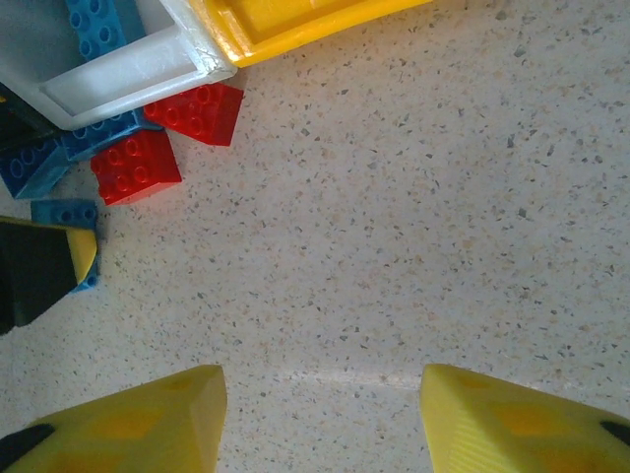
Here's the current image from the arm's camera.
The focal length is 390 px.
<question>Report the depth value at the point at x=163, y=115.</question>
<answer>I'd say 20.7cm.</answer>
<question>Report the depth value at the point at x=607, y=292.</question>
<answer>I'd say 16.4cm.</answer>
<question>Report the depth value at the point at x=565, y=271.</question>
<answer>I'd say 16.9cm.</answer>
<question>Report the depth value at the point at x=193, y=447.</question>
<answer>I'd say 7.1cm.</answer>
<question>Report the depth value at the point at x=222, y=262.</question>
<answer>I'd say 23.7cm.</answer>
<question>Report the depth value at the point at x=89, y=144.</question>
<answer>I'd say 23.2cm.</answer>
